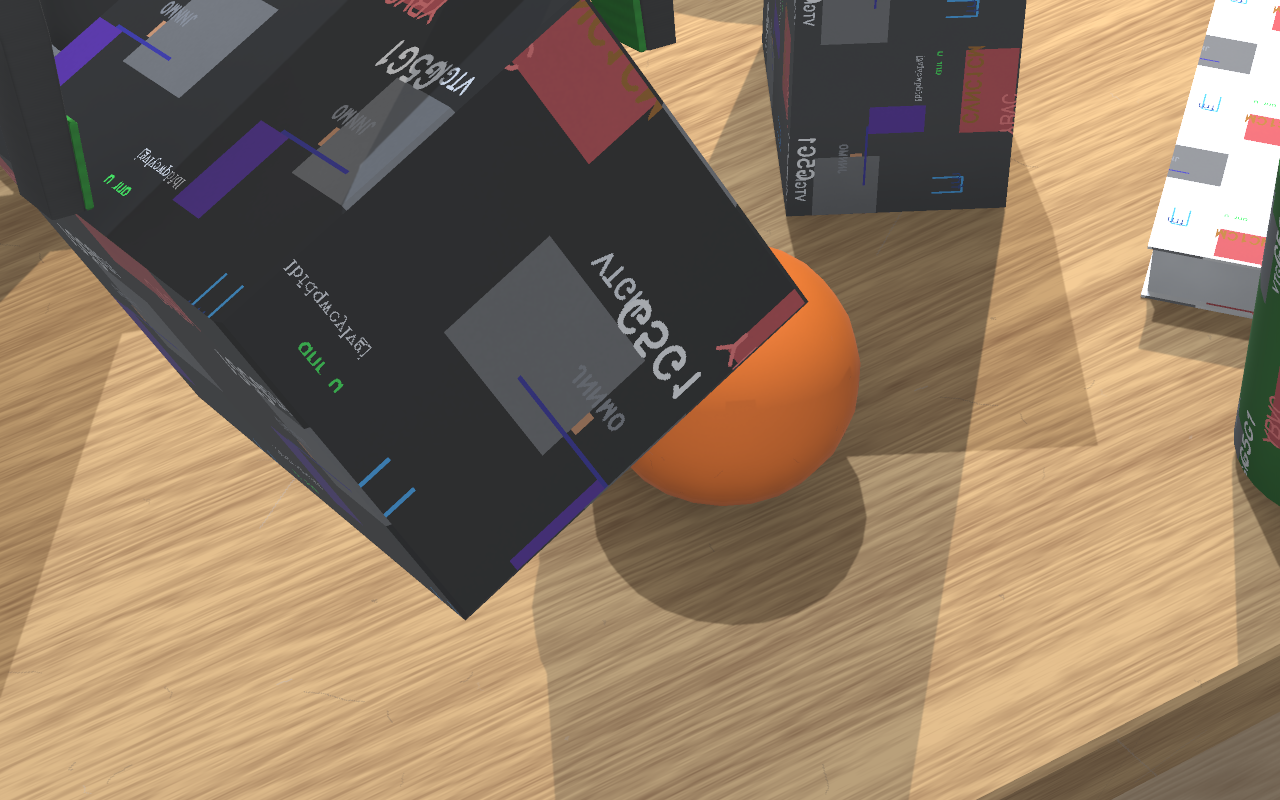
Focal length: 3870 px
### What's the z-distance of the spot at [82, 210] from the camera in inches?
24

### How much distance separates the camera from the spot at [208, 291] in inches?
23

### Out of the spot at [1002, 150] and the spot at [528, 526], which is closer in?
spot at [528, 526]

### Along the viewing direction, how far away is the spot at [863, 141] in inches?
44

